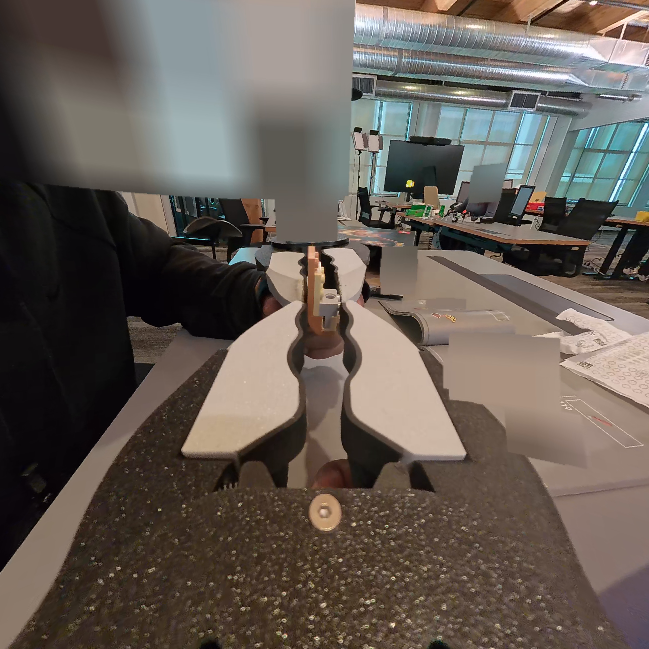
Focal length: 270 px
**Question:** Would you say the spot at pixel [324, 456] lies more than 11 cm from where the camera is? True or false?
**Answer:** True.

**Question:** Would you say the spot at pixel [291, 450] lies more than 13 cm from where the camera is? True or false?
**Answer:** False.

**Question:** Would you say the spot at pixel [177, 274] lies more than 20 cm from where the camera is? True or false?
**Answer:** True.

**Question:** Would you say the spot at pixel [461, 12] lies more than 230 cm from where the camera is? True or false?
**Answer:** True.

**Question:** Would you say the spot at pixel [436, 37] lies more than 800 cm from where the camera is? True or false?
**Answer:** False.

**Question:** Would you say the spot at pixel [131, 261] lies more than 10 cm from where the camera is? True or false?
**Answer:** True.

